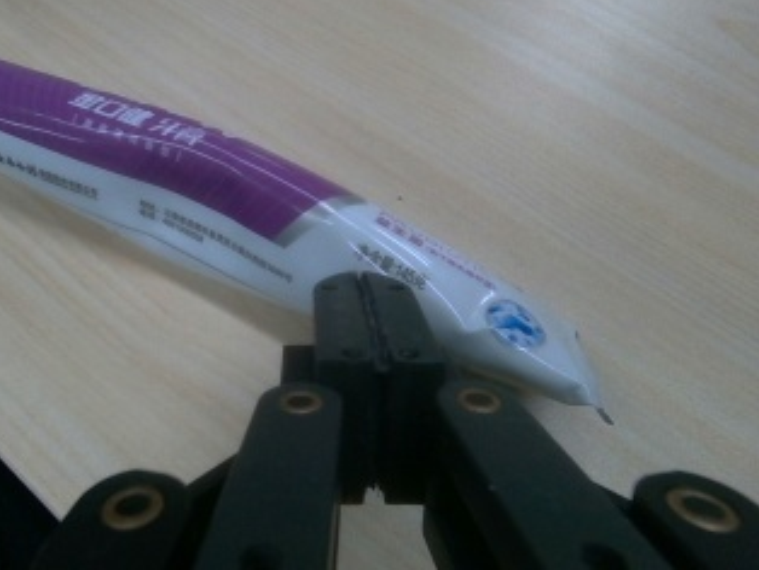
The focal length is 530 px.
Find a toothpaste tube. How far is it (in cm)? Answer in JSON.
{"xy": [201, 196], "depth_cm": 12.4}
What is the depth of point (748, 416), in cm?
12.8
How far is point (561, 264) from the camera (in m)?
0.14
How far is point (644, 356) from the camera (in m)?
0.14
